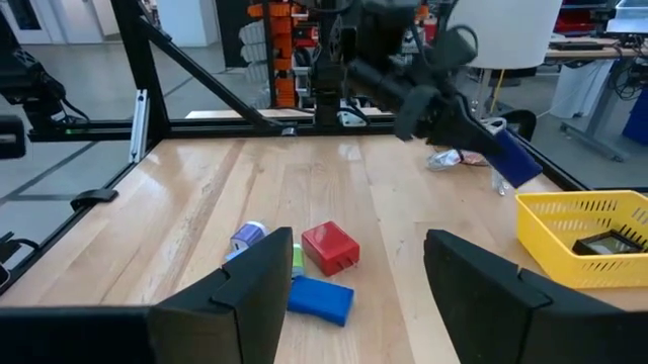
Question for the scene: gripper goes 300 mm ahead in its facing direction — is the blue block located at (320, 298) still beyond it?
nope
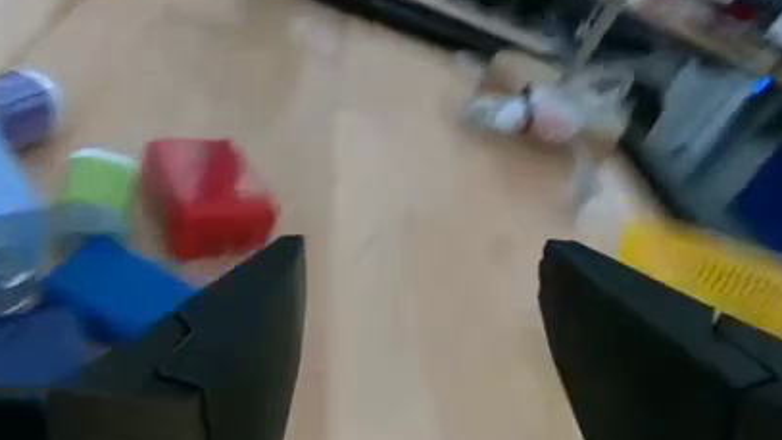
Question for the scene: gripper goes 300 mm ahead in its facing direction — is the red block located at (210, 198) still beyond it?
nope
